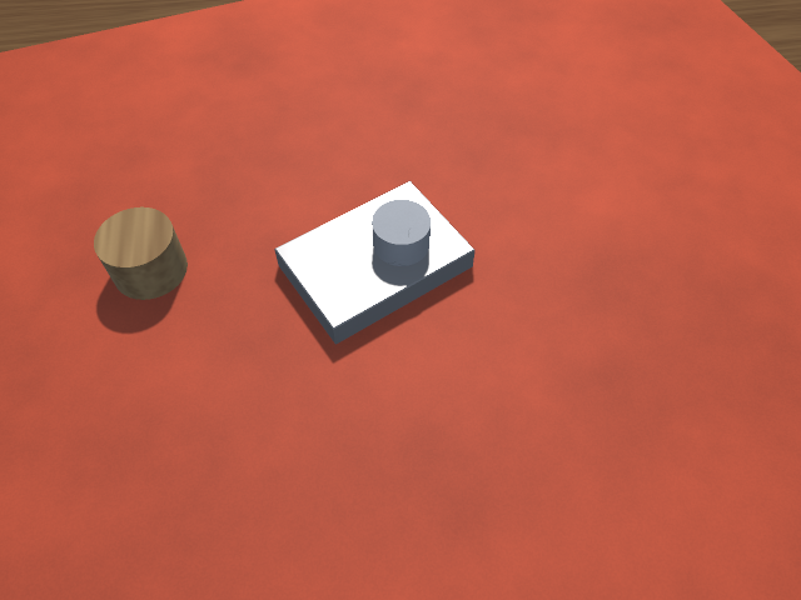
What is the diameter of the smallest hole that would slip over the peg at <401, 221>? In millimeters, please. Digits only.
24

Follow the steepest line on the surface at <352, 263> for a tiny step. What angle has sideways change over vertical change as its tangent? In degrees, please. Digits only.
90

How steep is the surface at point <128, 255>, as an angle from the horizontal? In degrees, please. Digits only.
0

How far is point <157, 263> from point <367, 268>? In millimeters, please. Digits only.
83

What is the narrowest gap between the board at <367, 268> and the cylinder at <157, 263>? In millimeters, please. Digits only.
39

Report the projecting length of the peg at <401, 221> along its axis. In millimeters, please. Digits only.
14

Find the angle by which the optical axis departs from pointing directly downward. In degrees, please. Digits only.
34

